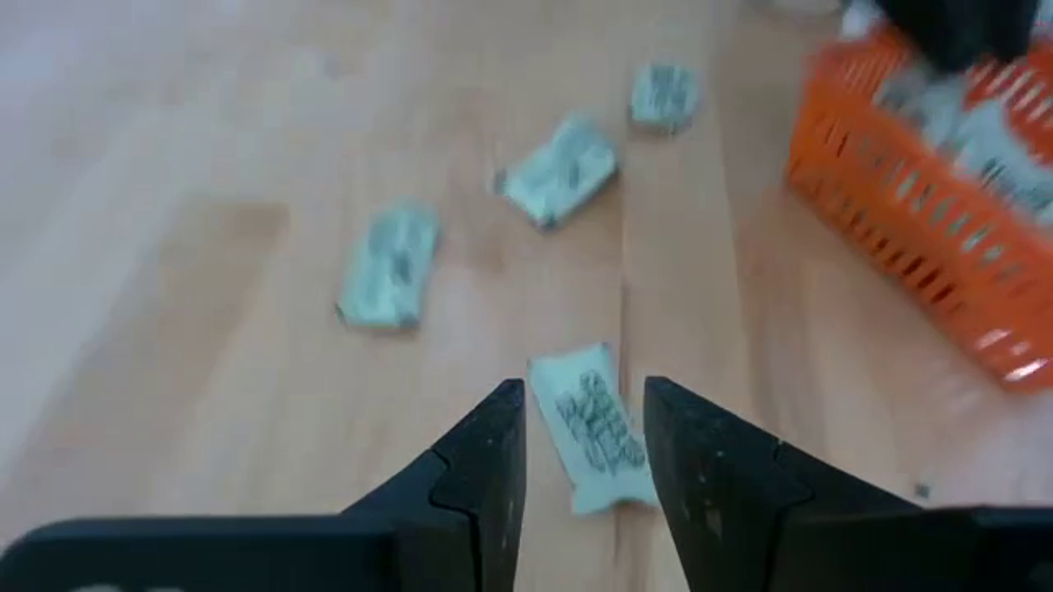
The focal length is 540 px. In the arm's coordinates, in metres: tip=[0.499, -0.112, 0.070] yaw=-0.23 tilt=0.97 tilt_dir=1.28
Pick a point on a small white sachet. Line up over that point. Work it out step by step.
Small white sachet: pixel (601, 449)
Where the gripper would land: (544, 491)
Offset right in the image ≈ 0.018 m
Offset up in the image ≈ 0.012 m
Image right, in the arm's axes = (cos(yaw), sin(yaw)) = (cos(-0.23), sin(-0.23)) = (0.974, -0.228)
Image up, in the arm's axes = (-sin(yaw), cos(yaw)) = (0.228, 0.974)
Move = offset right · image right + offset up · image up = 0.018 · (0.974, -0.228) + 0.012 · (0.228, 0.974) = (0.020, 0.008) m
Goal = tip + move = (0.499, -0.112) + (0.020, 0.008) = (0.519, -0.104) m
Distance to move = √(0.020² + 0.008²) = 0.022 m
Lined up to begin with (within 0.02 m)? 0.022 ≥ 0.02, so no
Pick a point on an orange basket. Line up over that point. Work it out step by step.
Orange basket: pixel (933, 229)
Where the gripper would land: (544, 491)
Offset right in the image ≈ 0.135 m
Offset up in the image ≈ 0.082 m
Image right, in the arm's axes = (cos(yaw), sin(yaw)) = (cos(-0.23), sin(-0.23)) = (0.974, -0.228)
Image up, in the arm's axes = (-sin(yaw), cos(yaw)) = (0.228, 0.974)
Move = offset right · image right + offset up · image up = 0.135 · (0.974, -0.228) + 0.082 · (0.228, 0.974) = (0.150, 0.049) m
Goal = tip + move = (0.499, -0.112) + (0.150, 0.049) = (0.649, -0.063) m
Distance to move = √(0.150² + 0.049²) = 0.158 m
Lined up to begin with (within 0.02 m)? 0.158 ≥ 0.02, so no
